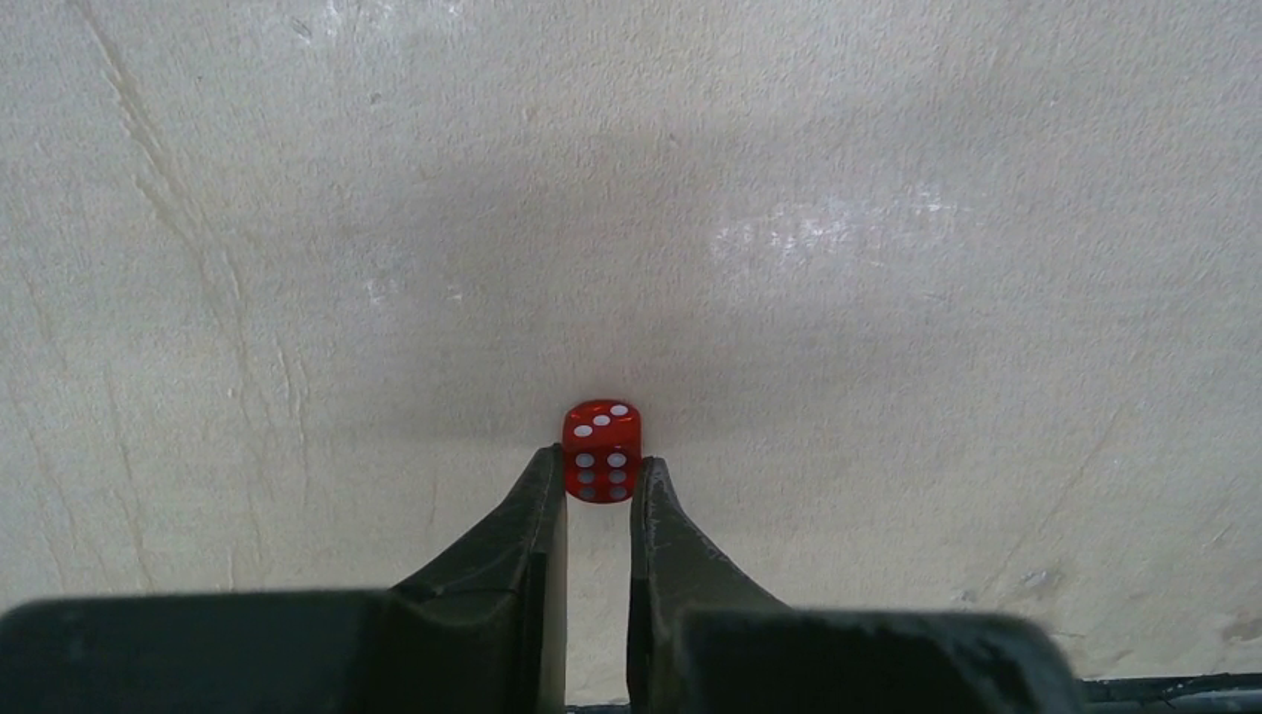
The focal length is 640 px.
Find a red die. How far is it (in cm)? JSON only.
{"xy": [601, 423], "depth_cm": 14.7}
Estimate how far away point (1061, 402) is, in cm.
15.3
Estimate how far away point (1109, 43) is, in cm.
11.2
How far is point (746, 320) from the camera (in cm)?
14.1
